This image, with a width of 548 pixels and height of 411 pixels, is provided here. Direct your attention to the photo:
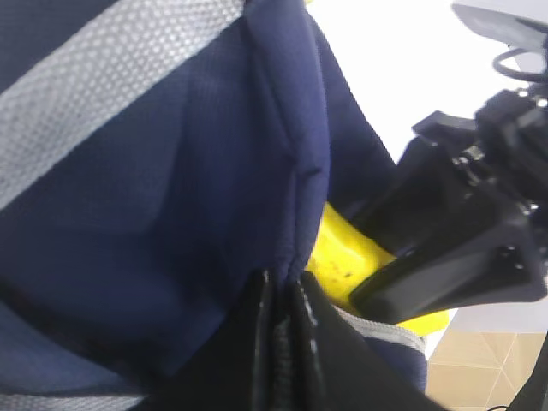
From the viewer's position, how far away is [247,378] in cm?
6.9

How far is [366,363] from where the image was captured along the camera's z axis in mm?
74

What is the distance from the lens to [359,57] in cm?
48.8

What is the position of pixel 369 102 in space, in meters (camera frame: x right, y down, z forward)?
(0.109, -0.102, 0.482)

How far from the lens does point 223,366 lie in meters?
0.07

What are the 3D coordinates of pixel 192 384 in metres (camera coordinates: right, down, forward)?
(-0.013, 0.031, 0.067)

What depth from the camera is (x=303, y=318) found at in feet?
0.30

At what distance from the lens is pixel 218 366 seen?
72mm

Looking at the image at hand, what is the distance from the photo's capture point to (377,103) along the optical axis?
0.49m

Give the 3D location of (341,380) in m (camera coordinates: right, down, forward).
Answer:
(0.011, 0.031, 0.069)

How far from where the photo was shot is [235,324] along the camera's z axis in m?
0.09

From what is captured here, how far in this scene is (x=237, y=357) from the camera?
0.248 feet
